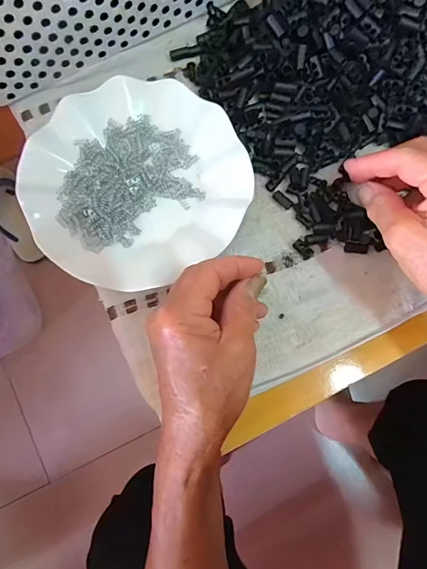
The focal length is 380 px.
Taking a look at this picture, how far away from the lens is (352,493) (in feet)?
2.390

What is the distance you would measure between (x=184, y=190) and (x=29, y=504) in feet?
2.568

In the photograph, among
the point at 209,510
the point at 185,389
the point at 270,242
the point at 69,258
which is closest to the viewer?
the point at 185,389

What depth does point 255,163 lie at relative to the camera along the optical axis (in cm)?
33.6

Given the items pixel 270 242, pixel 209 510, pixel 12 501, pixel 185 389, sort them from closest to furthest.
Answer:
pixel 185 389, pixel 209 510, pixel 270 242, pixel 12 501

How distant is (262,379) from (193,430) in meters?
0.097

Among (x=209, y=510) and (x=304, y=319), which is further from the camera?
(x=304, y=319)

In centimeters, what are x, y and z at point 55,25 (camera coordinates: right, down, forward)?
(-12.4, -20.4, 29.6)

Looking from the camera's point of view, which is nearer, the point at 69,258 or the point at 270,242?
the point at 69,258

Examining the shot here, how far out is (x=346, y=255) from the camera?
32.6 cm

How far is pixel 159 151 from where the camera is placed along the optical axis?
333 millimetres

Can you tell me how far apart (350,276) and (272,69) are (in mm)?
193

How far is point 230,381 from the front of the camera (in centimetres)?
22.6

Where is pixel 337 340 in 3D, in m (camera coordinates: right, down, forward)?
(0.102, 0.046, 0.310)

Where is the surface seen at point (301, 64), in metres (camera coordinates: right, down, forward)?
(0.075, -0.189, 0.322)

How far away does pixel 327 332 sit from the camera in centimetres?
31.2

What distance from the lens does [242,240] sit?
327 millimetres

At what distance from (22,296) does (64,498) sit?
0.455 metres

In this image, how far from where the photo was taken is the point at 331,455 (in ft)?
2.451

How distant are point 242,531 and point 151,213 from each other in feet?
2.275

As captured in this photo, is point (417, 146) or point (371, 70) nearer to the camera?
point (417, 146)

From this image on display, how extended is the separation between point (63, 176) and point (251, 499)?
27.76 inches

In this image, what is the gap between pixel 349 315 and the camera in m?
0.314
